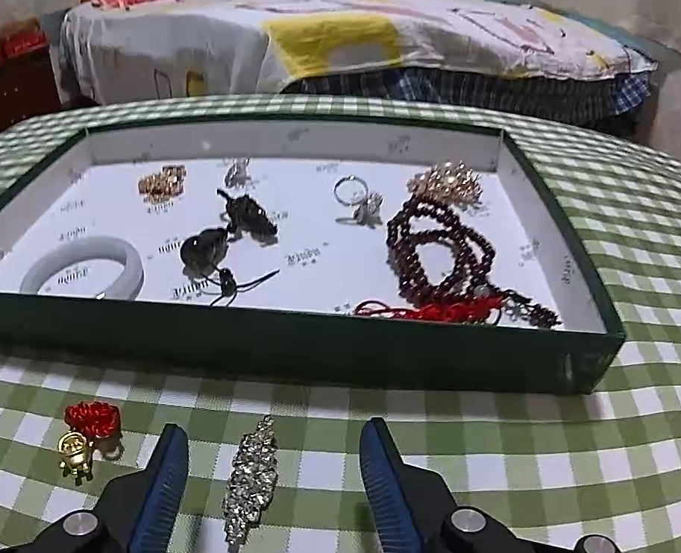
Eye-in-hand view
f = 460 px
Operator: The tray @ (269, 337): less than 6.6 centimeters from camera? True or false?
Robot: False
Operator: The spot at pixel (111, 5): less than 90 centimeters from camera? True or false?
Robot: False
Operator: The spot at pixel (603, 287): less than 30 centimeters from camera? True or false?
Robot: True
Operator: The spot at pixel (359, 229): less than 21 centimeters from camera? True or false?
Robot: False
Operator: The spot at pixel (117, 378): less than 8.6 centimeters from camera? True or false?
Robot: False
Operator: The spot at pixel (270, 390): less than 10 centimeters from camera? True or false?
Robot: False
